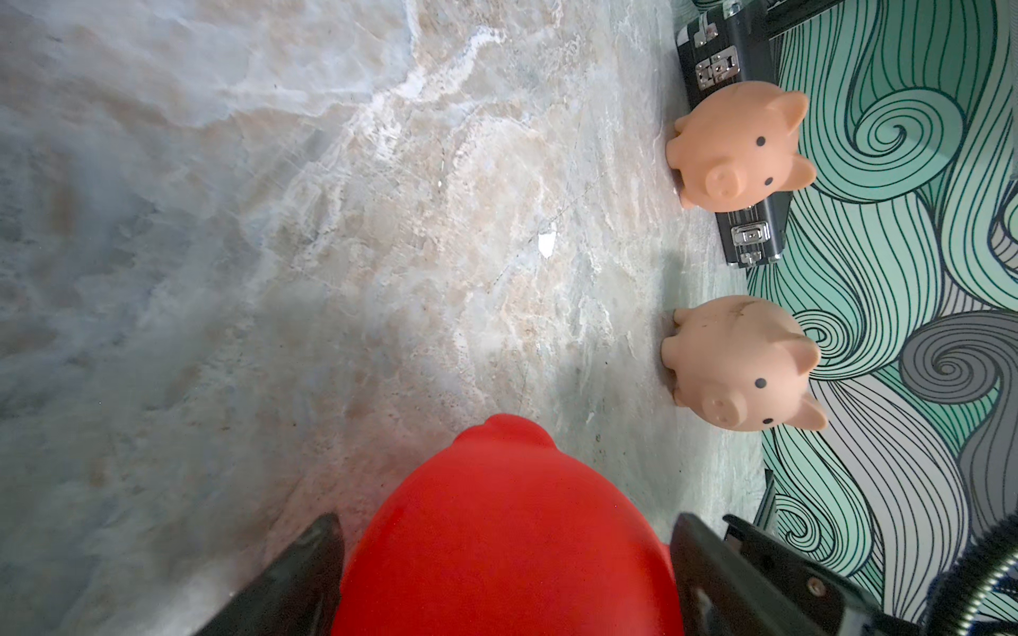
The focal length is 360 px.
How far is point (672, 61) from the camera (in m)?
0.39
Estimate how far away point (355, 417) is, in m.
0.13
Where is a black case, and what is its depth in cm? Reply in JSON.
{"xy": [722, 43], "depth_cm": 38.8}
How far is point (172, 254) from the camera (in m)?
0.10
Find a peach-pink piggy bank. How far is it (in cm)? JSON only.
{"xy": [733, 151], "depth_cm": 32.5}
